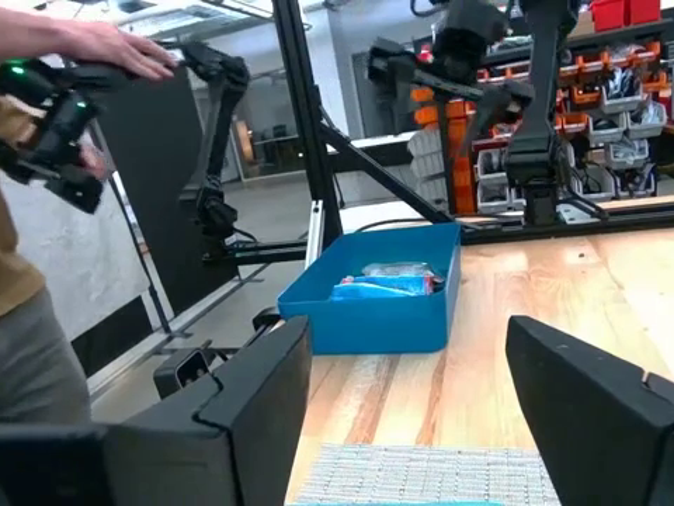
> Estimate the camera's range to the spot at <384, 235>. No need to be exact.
~68cm
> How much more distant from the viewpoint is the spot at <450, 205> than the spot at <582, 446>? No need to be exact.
~260cm
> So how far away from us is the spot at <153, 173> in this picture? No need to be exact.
~286cm
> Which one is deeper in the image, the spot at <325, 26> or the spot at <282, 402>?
The spot at <325, 26>
